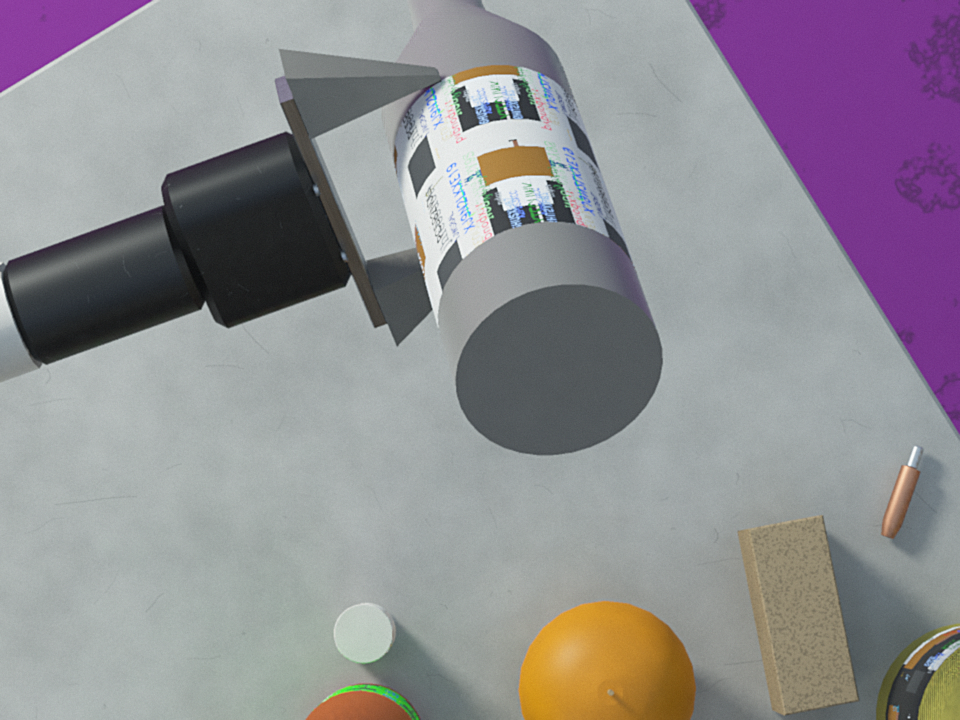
Q: How far from the camera would you say the plug near (902, 494) is? Measure in m. Round it.
A: approximately 1.7 m
Q: the depth at the cylinder near (364, 633)? Measure in m. Round it.
A: approximately 1.6 m
Q: Tell me how far into the scene the box near (798, 615) sits, measured from the camera. Measure in m. Round it.
A: approximately 1.6 m
Q: Roughly how far is the plug near (902, 494) from the box near (798, 615) in the actual scene? Measure in m. Round it.
A: approximately 0.1 m
Q: i need the depth for the surface at (364, 170)
Measure in m. Round it.
A: approximately 1.7 m
